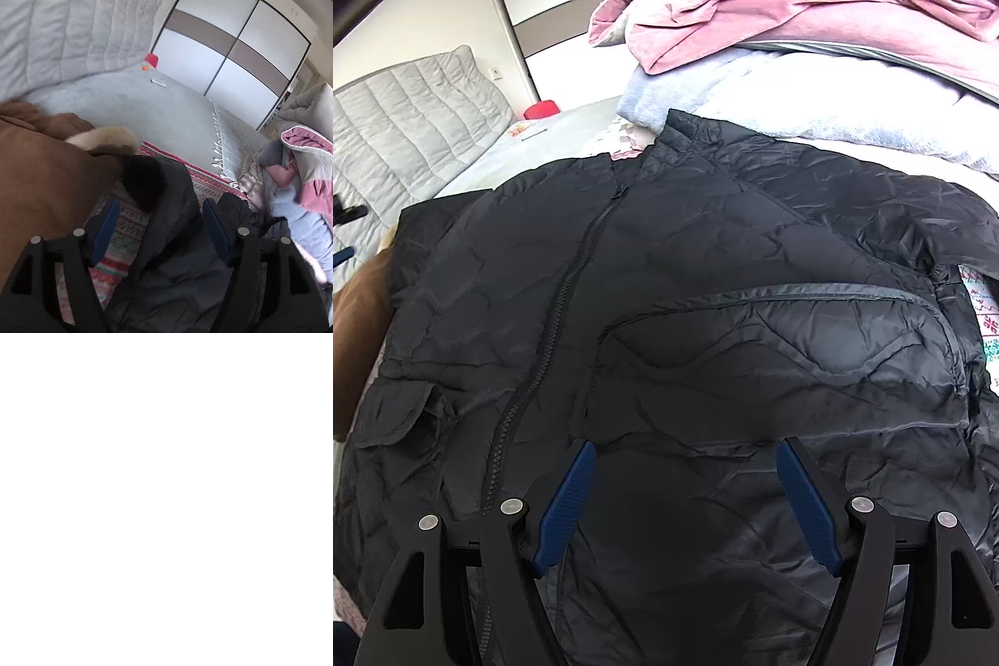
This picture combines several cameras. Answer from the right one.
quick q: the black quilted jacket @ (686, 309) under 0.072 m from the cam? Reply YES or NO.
NO.
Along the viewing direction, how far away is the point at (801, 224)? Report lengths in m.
0.230 m.
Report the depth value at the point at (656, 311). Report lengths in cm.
18.1 cm.
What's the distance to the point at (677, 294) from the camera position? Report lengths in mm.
212 mm.
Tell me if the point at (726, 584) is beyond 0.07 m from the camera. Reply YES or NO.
YES.
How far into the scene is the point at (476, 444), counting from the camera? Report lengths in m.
0.172 m.
